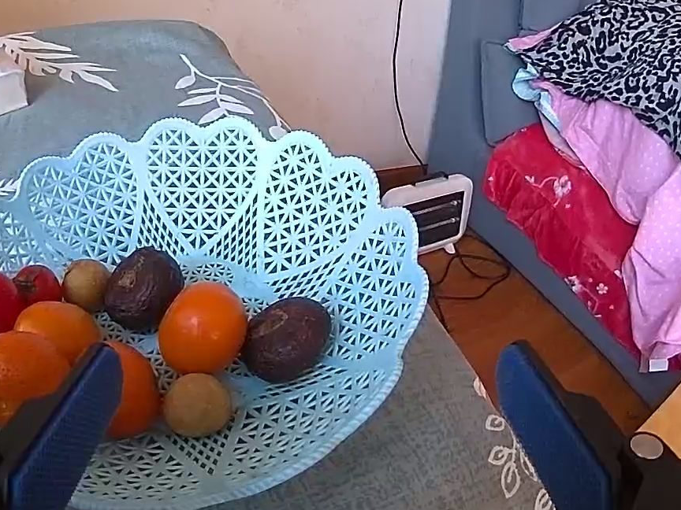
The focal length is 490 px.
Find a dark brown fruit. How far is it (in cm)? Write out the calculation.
Location: (286, 338)
Edge pixels: (249, 367), (326, 309)
Size in the image = √((326 − 249)² + (367 − 309)²) = 96 px
Physical size ≈ 3.9 cm
Distance from the camera = focal length × physical size / size in the image = 490 × 3.9 / 96 = 19.9 cm
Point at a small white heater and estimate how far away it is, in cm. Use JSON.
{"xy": [439, 204], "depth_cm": 133.8}
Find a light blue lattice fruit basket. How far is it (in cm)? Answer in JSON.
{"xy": [281, 218], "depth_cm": 25.8}
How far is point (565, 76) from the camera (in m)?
1.172
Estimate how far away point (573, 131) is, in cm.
113.9
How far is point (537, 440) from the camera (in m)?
0.083
